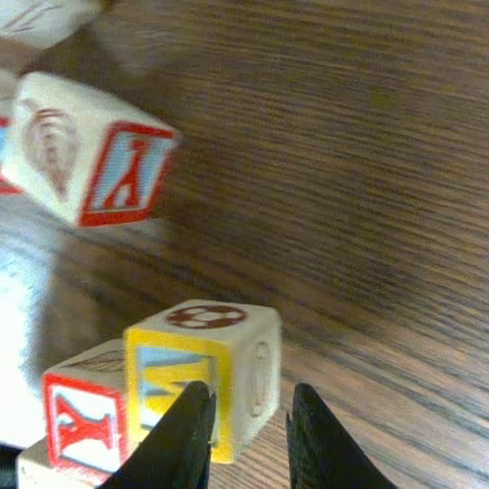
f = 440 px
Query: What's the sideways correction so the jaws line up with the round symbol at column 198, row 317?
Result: That's 1.3 cm to the left.
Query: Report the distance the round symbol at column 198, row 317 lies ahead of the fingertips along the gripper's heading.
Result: Around 2.7 cm forward.
